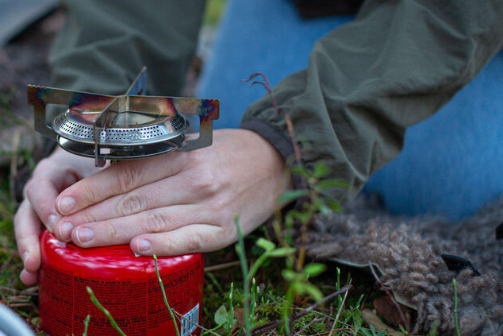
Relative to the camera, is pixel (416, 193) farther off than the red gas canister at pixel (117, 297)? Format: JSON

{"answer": true}

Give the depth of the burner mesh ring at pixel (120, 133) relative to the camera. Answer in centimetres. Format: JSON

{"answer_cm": 59.4}

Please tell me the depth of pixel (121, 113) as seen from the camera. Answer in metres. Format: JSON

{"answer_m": 0.611}

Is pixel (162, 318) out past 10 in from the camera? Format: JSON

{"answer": true}

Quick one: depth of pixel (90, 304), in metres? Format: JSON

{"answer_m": 0.603}

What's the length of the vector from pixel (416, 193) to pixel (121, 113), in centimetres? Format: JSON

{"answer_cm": 31.8}

